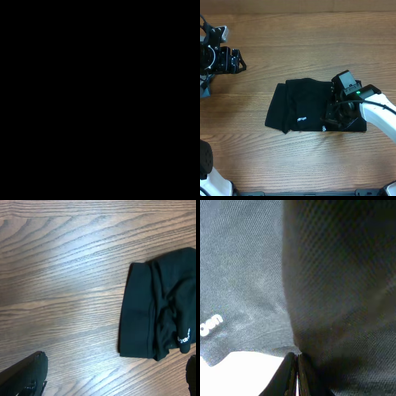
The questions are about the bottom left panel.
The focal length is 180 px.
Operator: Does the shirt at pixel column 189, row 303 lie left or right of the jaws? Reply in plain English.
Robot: With the gripper as reference, the shirt at pixel column 189, row 303 sits to the right.
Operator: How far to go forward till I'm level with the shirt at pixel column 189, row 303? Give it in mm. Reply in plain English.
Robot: The shirt at pixel column 189, row 303 lies ahead of the gripper tips, along the gripper axis, by 242 millimeters.
